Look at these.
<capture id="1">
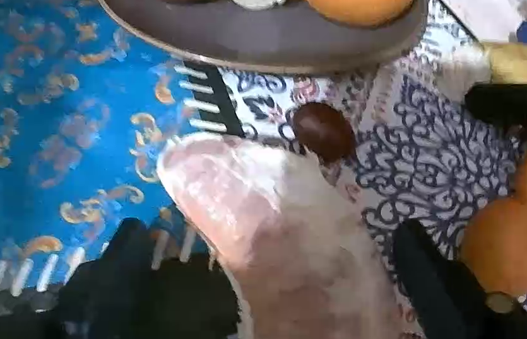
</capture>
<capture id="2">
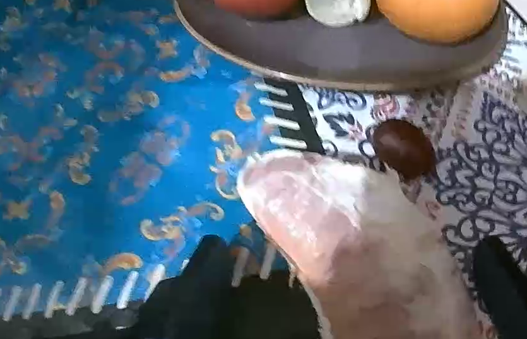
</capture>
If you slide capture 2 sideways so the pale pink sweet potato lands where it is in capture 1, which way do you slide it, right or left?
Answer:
left
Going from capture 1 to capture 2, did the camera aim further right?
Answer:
no
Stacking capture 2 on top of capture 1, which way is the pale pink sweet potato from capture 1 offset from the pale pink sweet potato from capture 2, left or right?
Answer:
left
